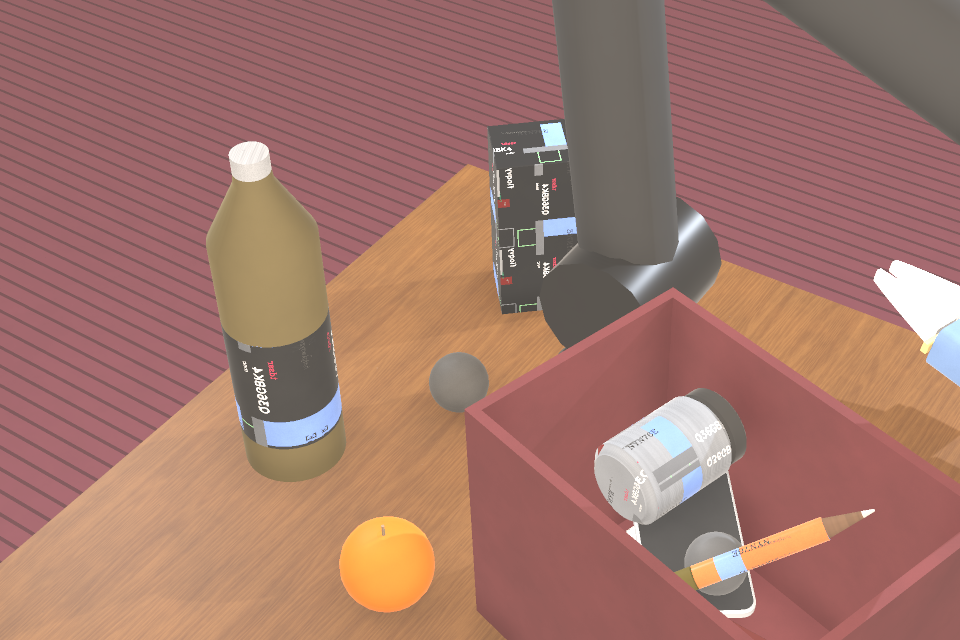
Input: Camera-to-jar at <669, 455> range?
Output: The depth is 109 centimetres.
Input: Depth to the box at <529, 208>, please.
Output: About 142 centimetres from the camera.
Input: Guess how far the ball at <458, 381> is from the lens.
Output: Its depth is about 137 centimetres.
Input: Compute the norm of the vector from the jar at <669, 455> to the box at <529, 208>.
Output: About 40 centimetres.
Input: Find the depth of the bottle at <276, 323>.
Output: Around 123 centimetres.
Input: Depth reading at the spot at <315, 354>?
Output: I'd estimate 127 centimetres.
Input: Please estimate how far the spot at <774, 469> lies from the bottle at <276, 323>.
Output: I get 40 centimetres.
